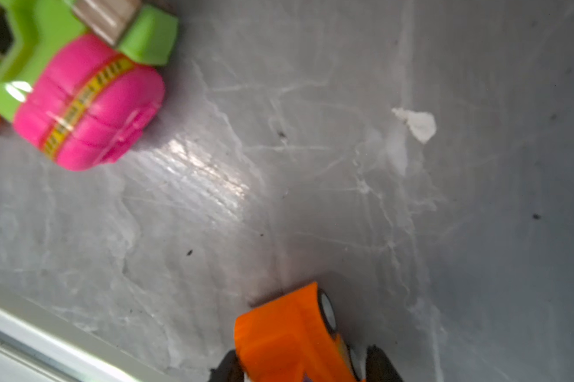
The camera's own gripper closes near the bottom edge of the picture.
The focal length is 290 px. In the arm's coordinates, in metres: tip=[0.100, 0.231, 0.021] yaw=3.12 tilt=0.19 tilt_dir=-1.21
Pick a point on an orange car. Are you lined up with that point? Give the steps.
Orange car: at (299, 373)
Spot straight below the gripper: (301, 363)
Error right in the image ≈ 0.001 m
Error up in the image ≈ 0.011 m (measured in the arm's xy plane; from this camera angle, the point appears below the landing spot)
Image right, in the arm's axes = (cos(yaw), sin(yaw)) = (cos(3.12), sin(3.12)) = (-1.000, 0.022)
Image up, in the arm's axes = (-sin(yaw), cos(yaw)) = (-0.022, -1.000)
Move = error right * image right + error up * image up = 0.001 * (-1.000, 0.022) + 0.011 * (-0.022, -1.000) = (-0.001, -0.011) m
New position = tip + move = (0.100, 0.231) + (-0.001, -0.011) = (0.099, 0.220) m
Length of the move = sqrt((-0.001)^2 + (-0.011)^2) = 0.011 m
Lined up (within 0.02 m)? 0.011 < 0.02, so yes
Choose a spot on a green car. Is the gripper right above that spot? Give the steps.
Green car: at (78, 58)
Spot straight below the gripper: (301, 363)
Error right in the image ≈ -0.044 m
Error up in the image ≈ 0.083 m
Image right, in the arm's axes = (cos(yaw), sin(yaw)) = (cos(3.12), sin(3.12)) = (-1.000, 0.022)
Image up, in the arm's axes = (-sin(yaw), cos(yaw)) = (-0.022, -1.000)
Move = error right * image right + error up * image up = -0.044 * (-1.000, 0.022) + 0.083 * (-0.022, -1.000) = (0.042, -0.084) m
New position = tip + move = (0.100, 0.231) + (0.042, -0.084) = (0.142, 0.147) m
Length of the move = sqrt(0.042^2 + (-0.084)^2) = 0.094 m
Lined up (within 0.02 m)? 0.094 >= 0.02, so no
